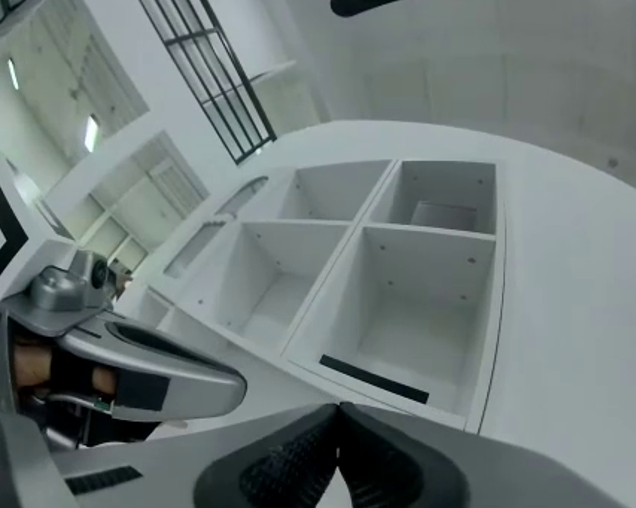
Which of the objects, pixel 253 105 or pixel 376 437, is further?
pixel 253 105

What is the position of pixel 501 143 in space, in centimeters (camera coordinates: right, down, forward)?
(105.3, -70.1, 105.9)

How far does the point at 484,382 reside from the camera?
0.189m

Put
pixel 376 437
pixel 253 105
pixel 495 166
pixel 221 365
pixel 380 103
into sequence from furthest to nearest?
pixel 380 103 > pixel 253 105 > pixel 495 166 > pixel 221 365 > pixel 376 437

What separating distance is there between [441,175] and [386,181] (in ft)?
0.559

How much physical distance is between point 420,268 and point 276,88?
3.945 metres

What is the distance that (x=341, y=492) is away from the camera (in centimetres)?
31.2

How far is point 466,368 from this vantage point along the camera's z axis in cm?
32.4

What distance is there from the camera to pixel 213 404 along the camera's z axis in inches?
4.11

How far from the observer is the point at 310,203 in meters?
0.955

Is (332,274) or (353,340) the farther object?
(353,340)

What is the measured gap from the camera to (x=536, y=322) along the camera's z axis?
39.2cm

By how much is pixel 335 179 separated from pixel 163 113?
2.068 m

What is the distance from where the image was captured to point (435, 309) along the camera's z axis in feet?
1.673

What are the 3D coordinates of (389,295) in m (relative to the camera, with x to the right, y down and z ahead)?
(0.196, 0.112, 0.591)

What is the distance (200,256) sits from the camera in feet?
2.112

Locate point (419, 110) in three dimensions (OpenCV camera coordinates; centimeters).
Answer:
(139.7, -211.6, 288.4)

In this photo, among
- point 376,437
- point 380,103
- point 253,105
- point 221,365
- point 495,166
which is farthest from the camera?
point 380,103

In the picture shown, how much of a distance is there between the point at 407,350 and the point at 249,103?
3.298 meters

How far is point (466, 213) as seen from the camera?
1.330 feet

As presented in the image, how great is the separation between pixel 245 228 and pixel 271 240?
10.2 cm

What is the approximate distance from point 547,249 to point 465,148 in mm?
858
